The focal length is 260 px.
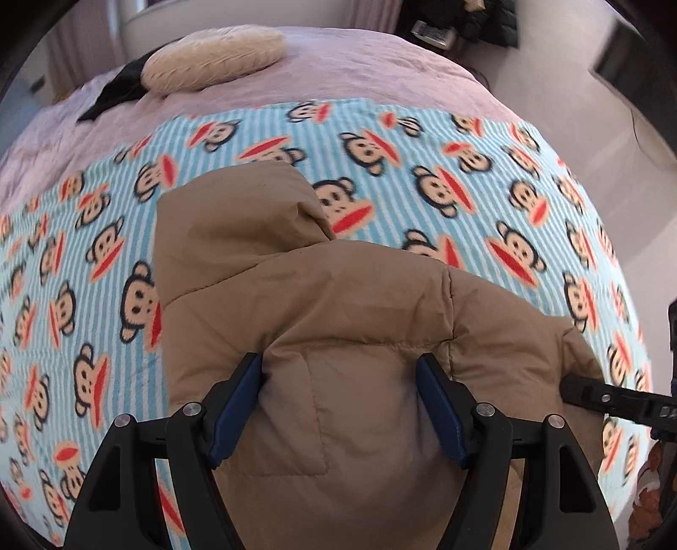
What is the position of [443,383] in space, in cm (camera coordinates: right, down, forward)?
(4.3, 3.9, 9.8)

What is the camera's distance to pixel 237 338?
0.129 m

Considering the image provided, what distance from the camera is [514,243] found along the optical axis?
25.9cm

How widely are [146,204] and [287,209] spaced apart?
0.229 meters

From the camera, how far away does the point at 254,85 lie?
41.2cm

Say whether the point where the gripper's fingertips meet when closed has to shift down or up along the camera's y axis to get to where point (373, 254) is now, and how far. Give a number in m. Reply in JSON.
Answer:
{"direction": "up", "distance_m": 0.053}

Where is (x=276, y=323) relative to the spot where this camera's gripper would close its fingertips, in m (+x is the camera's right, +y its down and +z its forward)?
(-0.033, -0.017, 0.000)

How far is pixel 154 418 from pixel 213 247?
158mm

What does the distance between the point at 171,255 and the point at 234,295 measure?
0.060 m

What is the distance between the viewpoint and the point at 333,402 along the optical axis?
0.116 meters

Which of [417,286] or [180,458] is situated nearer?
[180,458]

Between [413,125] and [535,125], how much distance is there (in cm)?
117.2

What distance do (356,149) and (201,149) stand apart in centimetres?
22.3

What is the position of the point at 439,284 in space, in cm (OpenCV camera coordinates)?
(5.5, -0.2, 13.9)

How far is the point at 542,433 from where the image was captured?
6.1cm

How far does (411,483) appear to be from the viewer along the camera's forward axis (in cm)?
10.1

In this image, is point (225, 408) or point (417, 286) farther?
point (417, 286)

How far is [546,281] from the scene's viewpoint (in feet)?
0.781

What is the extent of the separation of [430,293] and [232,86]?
60.2 cm

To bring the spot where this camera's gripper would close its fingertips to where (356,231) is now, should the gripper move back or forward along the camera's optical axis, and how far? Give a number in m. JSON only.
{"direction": "forward", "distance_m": 0.113}

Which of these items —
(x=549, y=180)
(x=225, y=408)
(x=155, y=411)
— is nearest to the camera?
(x=225, y=408)

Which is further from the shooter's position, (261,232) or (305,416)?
(261,232)

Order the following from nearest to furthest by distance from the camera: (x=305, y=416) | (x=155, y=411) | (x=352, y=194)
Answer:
(x=305, y=416) < (x=155, y=411) < (x=352, y=194)

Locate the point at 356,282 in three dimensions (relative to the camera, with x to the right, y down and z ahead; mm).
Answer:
(8, -3, 130)

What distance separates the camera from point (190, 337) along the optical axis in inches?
4.87

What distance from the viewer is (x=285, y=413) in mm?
116

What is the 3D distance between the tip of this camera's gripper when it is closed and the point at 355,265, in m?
0.048
